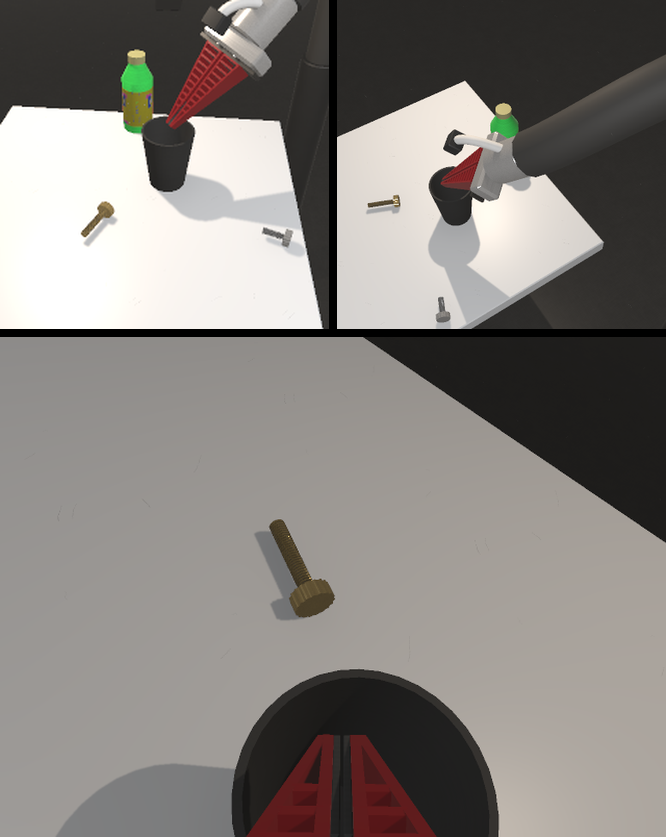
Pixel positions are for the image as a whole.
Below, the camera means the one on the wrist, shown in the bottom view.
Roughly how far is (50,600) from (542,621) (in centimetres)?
28.5

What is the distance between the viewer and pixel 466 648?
0.302 metres

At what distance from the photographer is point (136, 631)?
273 millimetres

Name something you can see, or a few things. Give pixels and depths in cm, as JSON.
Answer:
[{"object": "cup", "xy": [395, 732], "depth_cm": 19.4}, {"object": "bolt", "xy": [308, 589], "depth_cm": 27.9}]

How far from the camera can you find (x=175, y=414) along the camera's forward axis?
1.211 feet

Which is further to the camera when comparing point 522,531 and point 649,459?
point 649,459

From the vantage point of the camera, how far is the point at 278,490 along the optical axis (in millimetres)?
345

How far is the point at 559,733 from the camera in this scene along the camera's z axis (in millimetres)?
282

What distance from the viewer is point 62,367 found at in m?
0.376

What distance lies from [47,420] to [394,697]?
0.308m

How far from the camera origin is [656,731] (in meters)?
0.293

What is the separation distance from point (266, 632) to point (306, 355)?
10.49 inches

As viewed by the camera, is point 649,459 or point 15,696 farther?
point 649,459

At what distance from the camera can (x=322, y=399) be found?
1.334 feet

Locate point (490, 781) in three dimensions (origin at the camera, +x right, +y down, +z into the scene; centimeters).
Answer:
(4.9, 6.1, 16.1)

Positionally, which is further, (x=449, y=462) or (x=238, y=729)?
(x=449, y=462)

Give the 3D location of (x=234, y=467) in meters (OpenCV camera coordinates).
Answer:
(-0.067, -0.081, 0.350)

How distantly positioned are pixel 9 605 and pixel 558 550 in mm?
338
